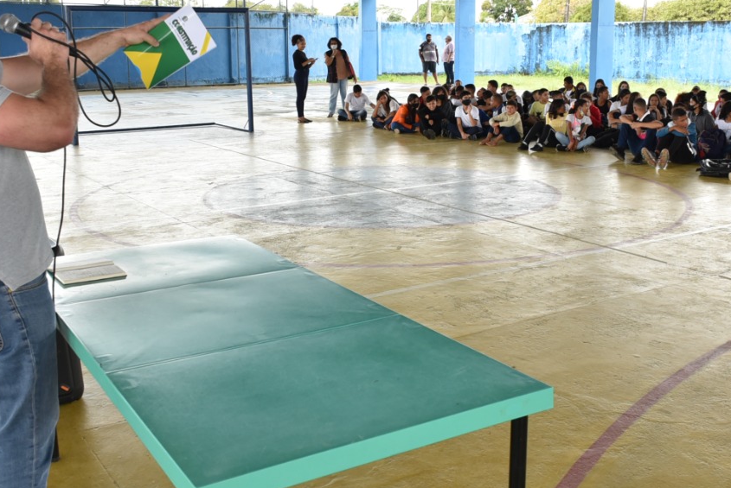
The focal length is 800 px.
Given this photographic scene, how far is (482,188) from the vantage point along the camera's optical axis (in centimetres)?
875

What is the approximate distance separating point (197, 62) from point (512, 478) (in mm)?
27144

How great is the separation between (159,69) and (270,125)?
24.5ft

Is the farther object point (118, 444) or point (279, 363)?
point (118, 444)

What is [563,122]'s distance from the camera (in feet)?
37.6

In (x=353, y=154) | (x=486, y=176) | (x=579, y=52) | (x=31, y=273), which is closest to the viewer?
(x=31, y=273)

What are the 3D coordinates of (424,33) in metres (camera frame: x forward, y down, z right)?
(32.87, -8.83, 2.46)

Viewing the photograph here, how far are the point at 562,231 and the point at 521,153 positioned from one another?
16.4ft

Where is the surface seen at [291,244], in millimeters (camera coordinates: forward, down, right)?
(6393, -3, -583)

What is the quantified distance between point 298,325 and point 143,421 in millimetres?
764

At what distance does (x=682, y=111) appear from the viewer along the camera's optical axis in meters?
9.93

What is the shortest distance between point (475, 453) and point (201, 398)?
4.92 feet

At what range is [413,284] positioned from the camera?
5.35 meters

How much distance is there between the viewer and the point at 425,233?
6.72 m

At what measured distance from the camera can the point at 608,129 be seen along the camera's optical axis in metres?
11.7

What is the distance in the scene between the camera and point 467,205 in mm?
7873

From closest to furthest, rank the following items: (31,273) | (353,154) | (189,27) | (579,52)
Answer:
(31,273) < (189,27) < (353,154) < (579,52)

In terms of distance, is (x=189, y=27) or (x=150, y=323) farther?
(x=189, y=27)

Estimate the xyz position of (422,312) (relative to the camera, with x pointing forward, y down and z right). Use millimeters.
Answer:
(4802, 406, 343)

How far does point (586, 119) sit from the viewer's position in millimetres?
11531

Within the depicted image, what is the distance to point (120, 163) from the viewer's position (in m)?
10.5

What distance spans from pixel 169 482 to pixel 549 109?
958cm

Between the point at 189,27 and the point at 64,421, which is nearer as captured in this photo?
the point at 64,421
